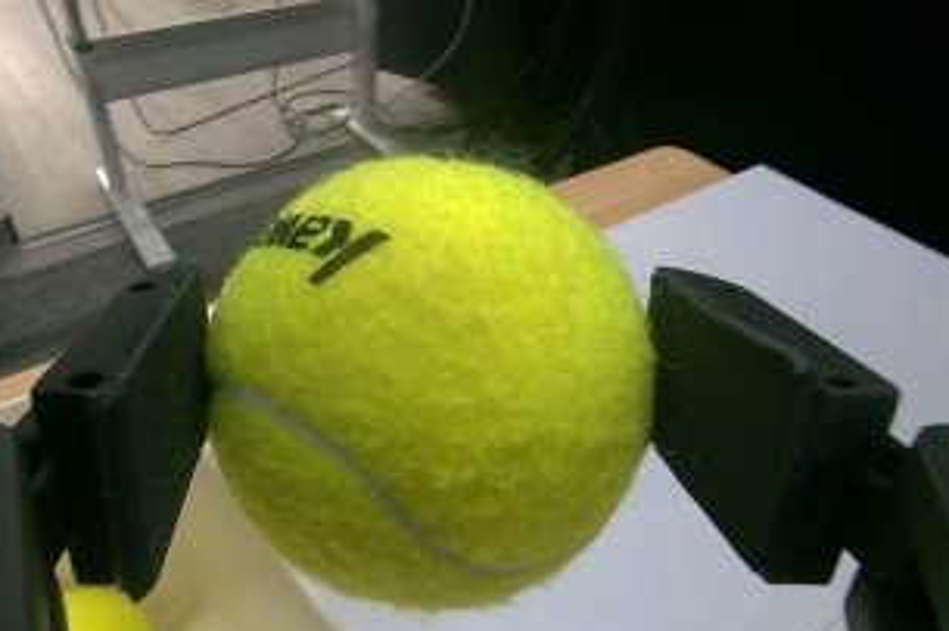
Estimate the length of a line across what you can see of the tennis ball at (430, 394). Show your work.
Actual span ≈ 5.4 cm
Endpoints: (430, 156), (430, 607)
Apparent span = 607 − 156 = 451 px
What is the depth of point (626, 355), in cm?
7.6
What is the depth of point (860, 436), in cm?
7.1
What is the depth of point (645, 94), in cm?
155.3
